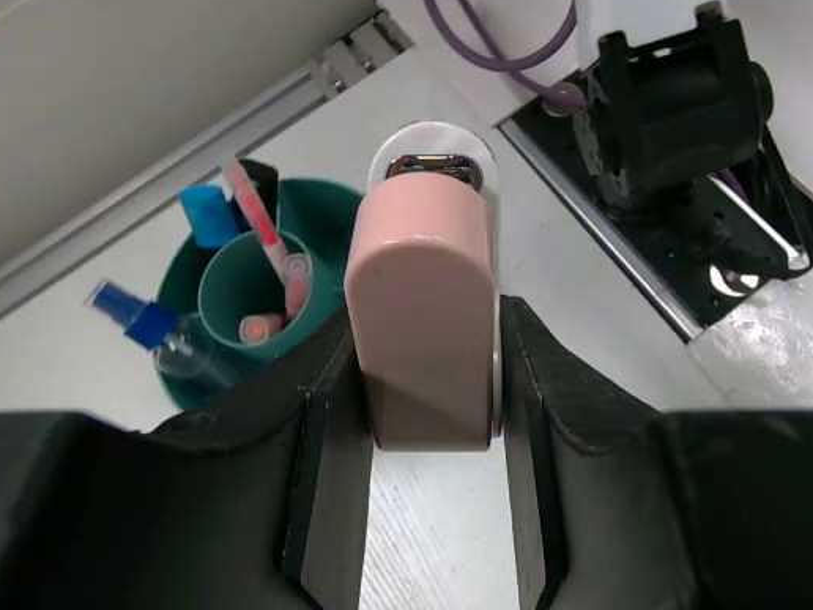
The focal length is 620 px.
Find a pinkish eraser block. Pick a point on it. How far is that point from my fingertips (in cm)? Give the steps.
Where the fingertips would meet: pixel (441, 308), depth ~ 14.9 cm
Pinkish eraser block: pixel (423, 311), depth ~ 9.4 cm
Forward = object depth - fingertip depth = 9.4 - 14.9 = -5.5 cm
Right of the fingertips ~ -0.1 cm
Down from the fingertips ~ -0.5 cm
Total distance = sqrt(forward**2 + right**2 + down**2) = sqrt((-5.5)**2 + (-0.1)**2 + (-0.5)**2) = 5.5 cm
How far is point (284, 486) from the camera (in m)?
0.07
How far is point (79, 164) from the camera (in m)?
0.49
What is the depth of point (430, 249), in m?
0.09
